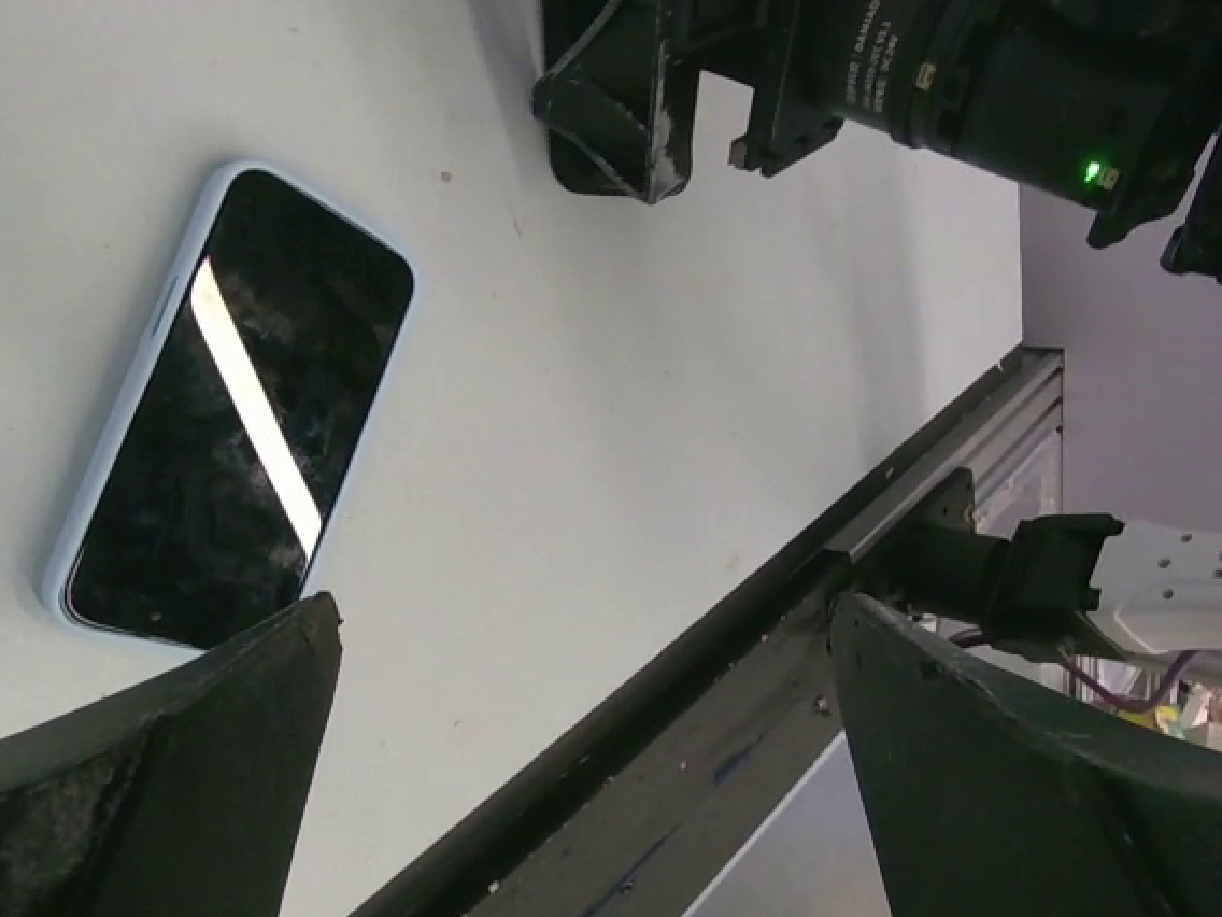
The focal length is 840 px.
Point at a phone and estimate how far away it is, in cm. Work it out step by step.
Location: (222, 463)
Edge pixels: (151, 637), (331, 206)
Size in pixels = √((331 − 151)² + (637 − 206)²) = 467 px
True size ≈ 14.5 cm
Distance = focal length × true size / size in pixels = 840 × 14.5 / 467 = 26.1 cm
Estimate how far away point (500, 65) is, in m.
0.313
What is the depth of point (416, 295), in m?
0.304
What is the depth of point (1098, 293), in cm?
72.1
